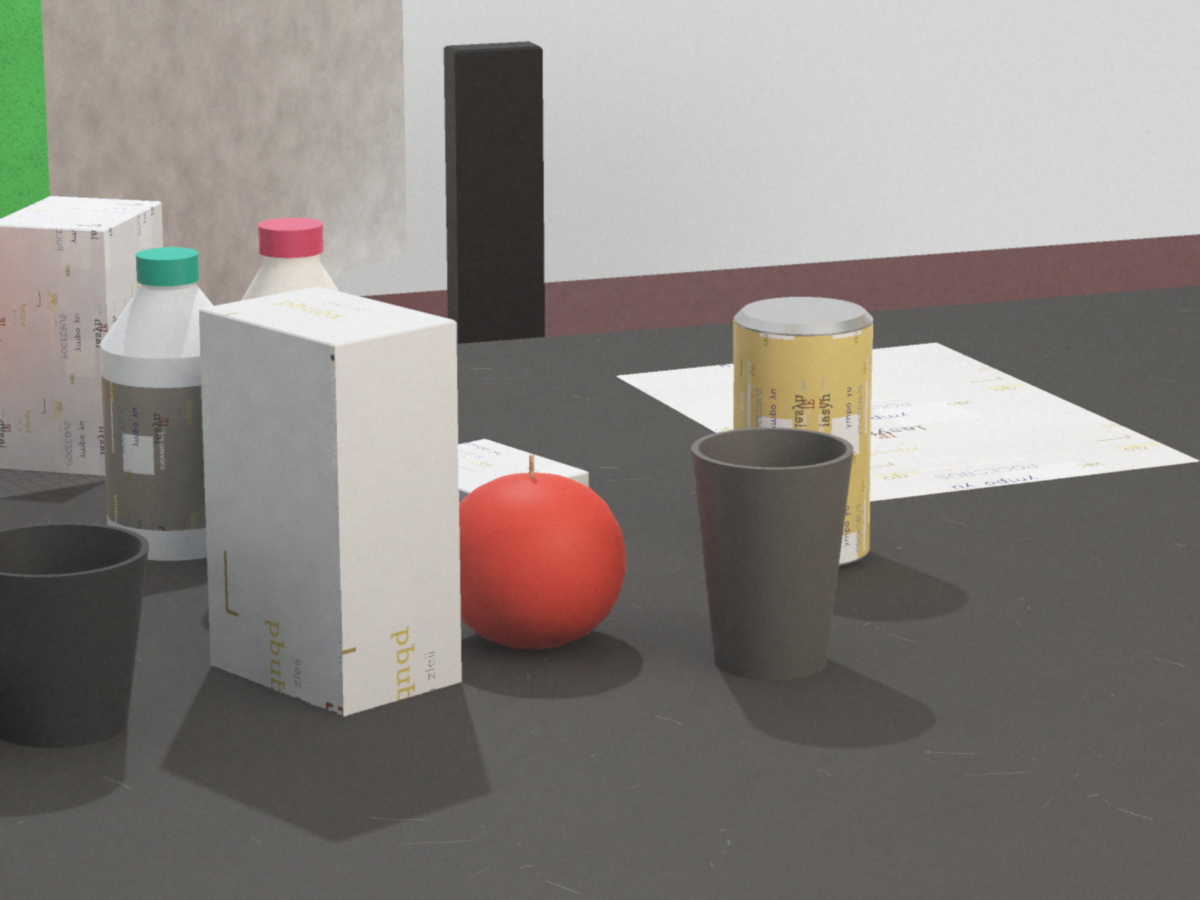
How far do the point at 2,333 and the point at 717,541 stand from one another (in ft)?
1.637

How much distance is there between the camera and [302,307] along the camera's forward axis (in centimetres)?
152.2

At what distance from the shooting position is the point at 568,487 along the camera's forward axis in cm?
156.8

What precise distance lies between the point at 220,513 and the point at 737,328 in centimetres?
28.4

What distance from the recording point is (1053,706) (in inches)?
59.35

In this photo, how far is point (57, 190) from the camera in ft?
19.622

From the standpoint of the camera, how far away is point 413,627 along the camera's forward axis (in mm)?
1514

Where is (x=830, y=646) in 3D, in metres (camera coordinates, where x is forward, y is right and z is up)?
(1.587, 0.103, -0.088)

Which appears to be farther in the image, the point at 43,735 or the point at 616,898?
the point at 43,735

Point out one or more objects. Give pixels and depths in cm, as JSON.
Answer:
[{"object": "cup", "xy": [771, 545], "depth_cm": 151.9}]

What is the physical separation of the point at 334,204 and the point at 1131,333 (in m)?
4.701

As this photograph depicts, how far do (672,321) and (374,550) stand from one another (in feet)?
16.282

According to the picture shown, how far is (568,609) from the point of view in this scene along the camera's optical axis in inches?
61.12

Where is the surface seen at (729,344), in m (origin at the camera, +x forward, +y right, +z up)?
(2.152, 0.078, 0.064)

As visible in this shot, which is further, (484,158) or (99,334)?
(484,158)

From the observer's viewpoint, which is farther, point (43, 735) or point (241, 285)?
point (241, 285)

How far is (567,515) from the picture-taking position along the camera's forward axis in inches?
61.13

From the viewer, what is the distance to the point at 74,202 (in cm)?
190.1
